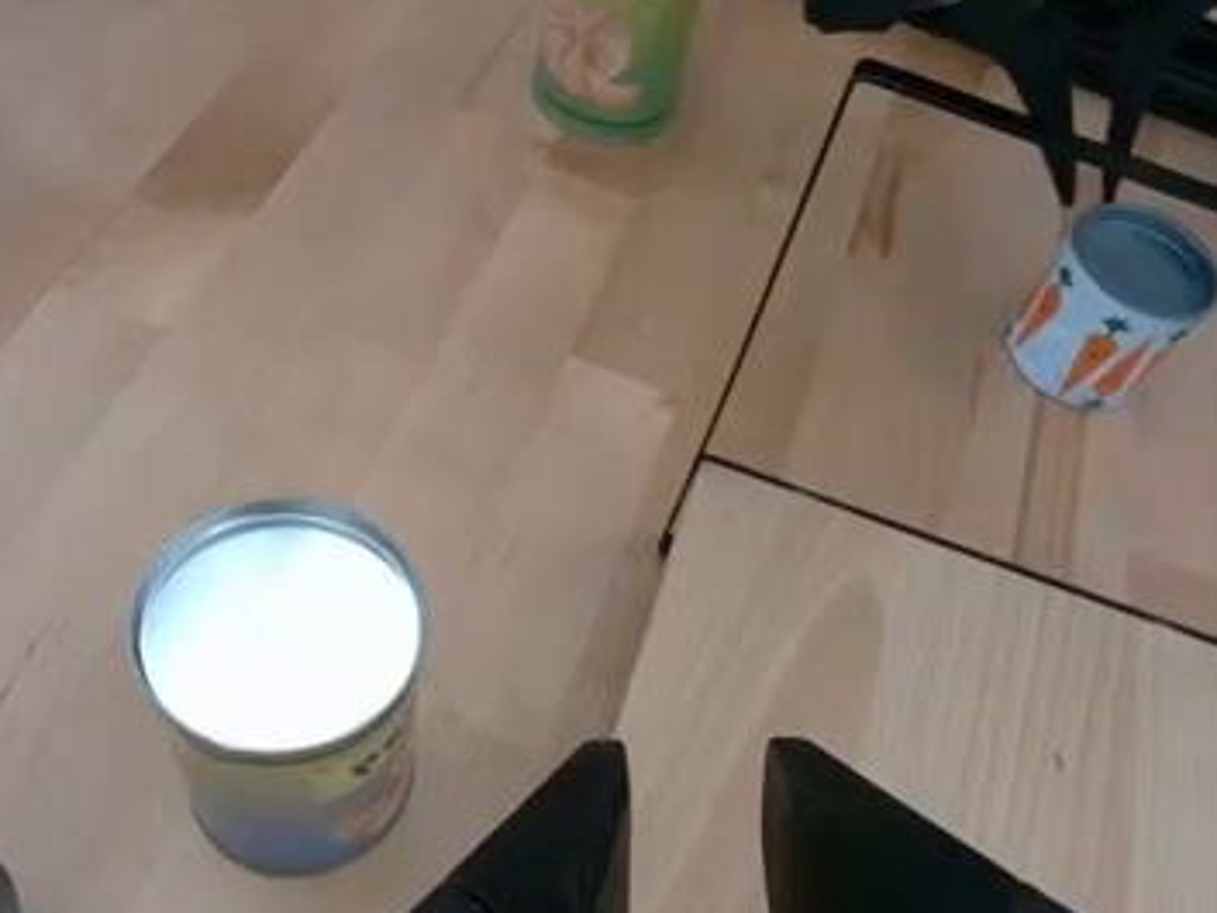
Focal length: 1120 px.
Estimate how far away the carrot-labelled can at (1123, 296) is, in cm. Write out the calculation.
Actual size ≈ 8.4 cm
Edge pixels: (1059, 403), (1170, 220)
Size in pixels = √((1170 − 1059)² + (403 − 220)²) = 214 px
Distance from the camera = focal length × actual size / size in pixels = 1120 × 8.4 / 214 = 44.0 cm
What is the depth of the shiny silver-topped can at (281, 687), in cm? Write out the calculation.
Actual size ≈ 5.9 cm
Edge pixels: (146, 687), (415, 687)
Size in pixels = 415 − 146 = 269 px
Distance from the camera = focal length × actual size / size in pixels = 1120 × 5.9 / 269 = 24.6 cm
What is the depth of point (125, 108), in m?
0.471
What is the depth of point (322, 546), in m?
0.273
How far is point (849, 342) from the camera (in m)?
0.474
